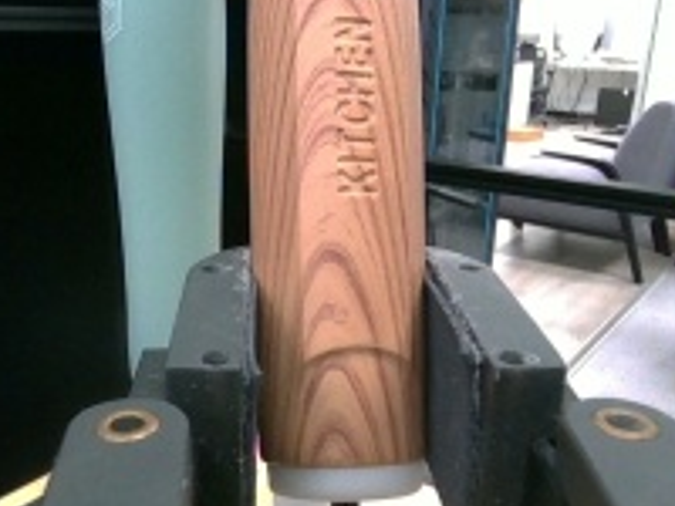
Question: depth check: the wood-grain utensil handle located at (x=339, y=173) beyond the surface at (x=565, y=288)? Answer yes or no.
Answer: No

Question: Please tell me the depth of the surface at (x=72, y=18) as seen from the camera. Answer in metres. Use a full sentence.
Answer: The distance between the camera and the surface at (x=72, y=18) comes out to 1.21 m.

Question: Give the depth of the surface at (x=210, y=318) relative to the camera. Answer in metres. Use a full sentence.
Answer: The camera sees the surface at (x=210, y=318) at a depth of 0.09 m.

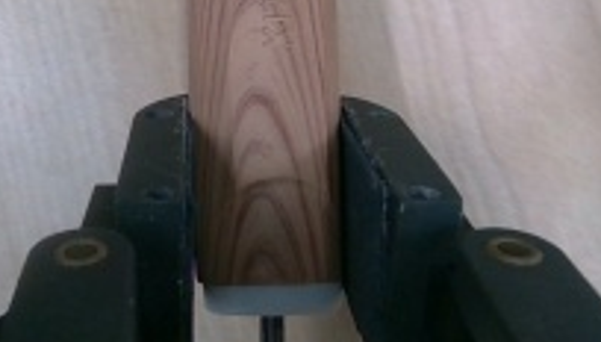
Question: depth check: the surface at (x=4, y=249) beyond the surface at (x=369, y=131)? Answer yes or no.
Answer: Yes

Question: Please tell me the depth of the surface at (x=546, y=210) as seen from the camera. Answer in metres. Use a full sentence.
Answer: The distance between the camera and the surface at (x=546, y=210) comes out to 0.11 m.

Question: Give the depth of the surface at (x=63, y=131) relative to the camera. Answer in metres. Use a full sentence.
Answer: The camera sees the surface at (x=63, y=131) at a depth of 0.12 m.

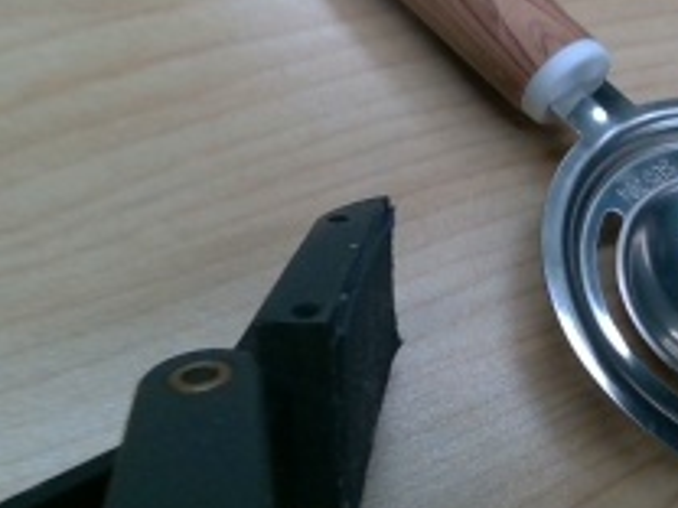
Question: depth check: the wood-handled egg separator located at (x=663, y=258) beyond the surface at (x=236, y=356)? Answer yes or no.
Answer: Yes

Question: Please tell me the depth of the surface at (x=4, y=271) as seen from the camera. Answer in metres. Use a full sentence.
Answer: The distance between the camera and the surface at (x=4, y=271) comes out to 0.12 m.

Question: Give the depth of the surface at (x=585, y=304) relative to the camera. Answer in metres. Use a full sentence.
Answer: The camera sees the surface at (x=585, y=304) at a depth of 0.10 m.

